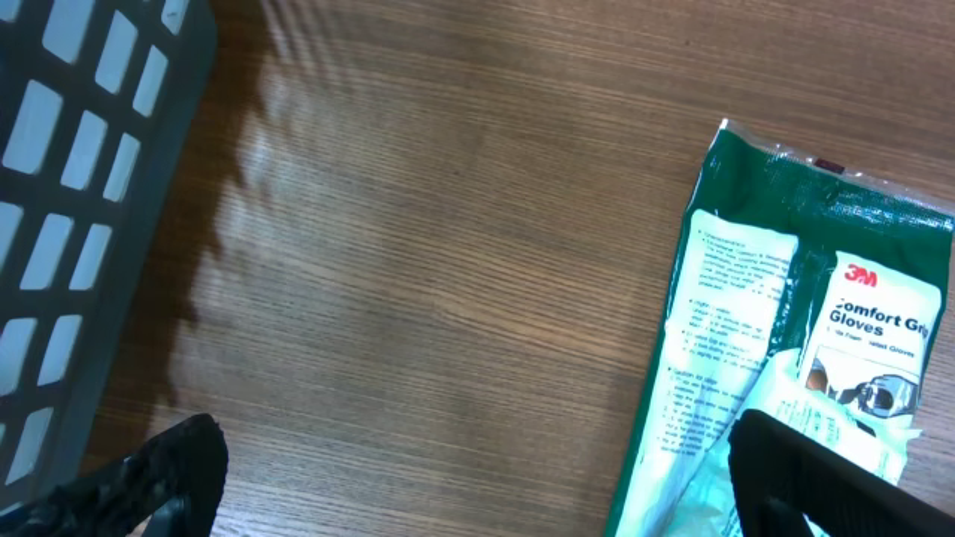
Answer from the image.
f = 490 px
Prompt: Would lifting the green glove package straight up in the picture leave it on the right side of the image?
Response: yes

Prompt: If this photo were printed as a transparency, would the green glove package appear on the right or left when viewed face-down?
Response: left

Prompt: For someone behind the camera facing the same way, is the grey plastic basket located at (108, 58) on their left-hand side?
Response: yes

